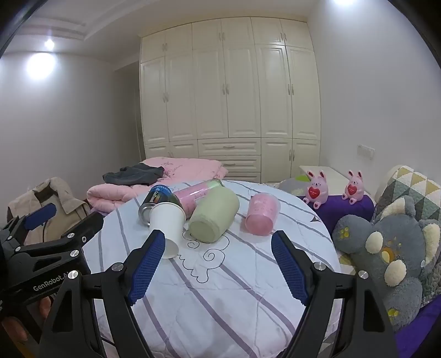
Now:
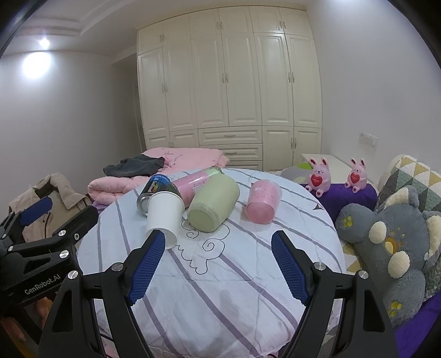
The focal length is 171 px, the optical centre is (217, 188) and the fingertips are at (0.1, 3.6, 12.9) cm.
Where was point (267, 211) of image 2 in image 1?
[266, 223]
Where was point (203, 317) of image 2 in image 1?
[205, 323]
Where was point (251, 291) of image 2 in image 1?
[251, 299]
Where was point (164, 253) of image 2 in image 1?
[166, 262]
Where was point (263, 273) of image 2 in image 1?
[262, 282]
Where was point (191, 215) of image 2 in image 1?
[193, 226]
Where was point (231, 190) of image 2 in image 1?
[231, 202]
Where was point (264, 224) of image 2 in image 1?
[263, 235]
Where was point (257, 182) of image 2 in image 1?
[257, 195]
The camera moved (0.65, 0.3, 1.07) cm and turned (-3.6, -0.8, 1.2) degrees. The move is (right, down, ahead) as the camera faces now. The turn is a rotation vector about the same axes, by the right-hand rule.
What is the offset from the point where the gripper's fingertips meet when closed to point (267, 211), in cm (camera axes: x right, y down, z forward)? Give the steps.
In image 1: (266, 223)
Lens distortion: small
Corrected for the turn = (266, 223) rotated by (3.6, 0.8, -1.2) degrees = (269, 211)
Parallax in x = 269 - 267 = 2 px, too small to triangulate
Depth by eye ≈ 28.5 cm
Right of the camera ≈ 8.7 cm
Down from the camera ≈ 3.9 cm
Offset = (right, down, depth) - fingertips = (8.7, 3.9, 28.5) - (0.1, 3.6, 12.9) = (8.6, 0.3, 15.6) cm
If I closed now, would that point be between the fingertips? no
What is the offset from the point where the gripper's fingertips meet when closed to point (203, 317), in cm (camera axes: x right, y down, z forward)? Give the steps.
In image 1: (205, 323)
Lens distortion: too large to triangulate
Depth by eye ≈ 14.9 cm
Right of the camera ≈ -1.5 cm
Down from the camera ≈ 14.3 cm
Offset = (right, down, depth) - fingertips = (-1.5, 14.3, 14.9) - (0.1, 3.6, 12.9) = (-1.6, 10.7, 2.0) cm
If I closed now, would that point be between the fingertips? no
